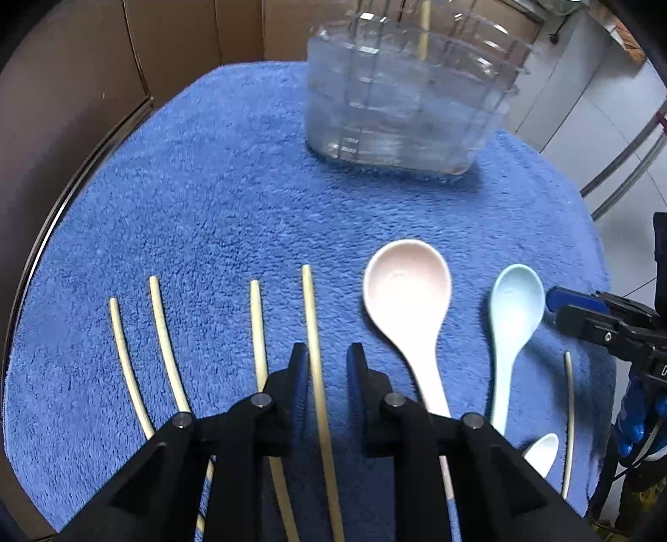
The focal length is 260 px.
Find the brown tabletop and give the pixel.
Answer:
[78,102]

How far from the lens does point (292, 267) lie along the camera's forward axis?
14.3cm

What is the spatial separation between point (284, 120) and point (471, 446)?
0.25 m

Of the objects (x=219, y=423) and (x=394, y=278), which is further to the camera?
(x=394, y=278)

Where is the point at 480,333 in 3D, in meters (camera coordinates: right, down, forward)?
(0.091, 0.038, 0.139)

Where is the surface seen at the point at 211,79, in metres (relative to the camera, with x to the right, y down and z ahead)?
(-0.157, -0.253, 0.242)

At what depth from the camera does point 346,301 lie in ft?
0.45

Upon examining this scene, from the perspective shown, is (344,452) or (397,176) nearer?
(344,452)

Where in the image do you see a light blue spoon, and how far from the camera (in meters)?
(514, 305), 0.137 meters

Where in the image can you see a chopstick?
(425, 28)

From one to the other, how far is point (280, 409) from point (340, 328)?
61 mm

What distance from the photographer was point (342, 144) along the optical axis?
0.17m

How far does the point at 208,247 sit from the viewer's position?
0.14m

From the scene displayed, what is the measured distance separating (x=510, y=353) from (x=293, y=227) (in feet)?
0.51

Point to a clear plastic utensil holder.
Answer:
(399, 102)

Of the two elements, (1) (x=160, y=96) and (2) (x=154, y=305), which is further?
(1) (x=160, y=96)

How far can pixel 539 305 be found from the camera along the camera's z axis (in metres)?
0.13

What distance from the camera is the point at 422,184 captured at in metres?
0.18

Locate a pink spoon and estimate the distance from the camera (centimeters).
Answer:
[406, 285], 13.0 centimeters

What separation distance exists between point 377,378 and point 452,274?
0.304 feet

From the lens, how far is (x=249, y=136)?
0.617 feet

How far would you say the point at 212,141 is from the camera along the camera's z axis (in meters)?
0.18

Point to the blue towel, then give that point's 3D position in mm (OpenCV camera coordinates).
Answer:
(204,200), at (-87, -49, 156)
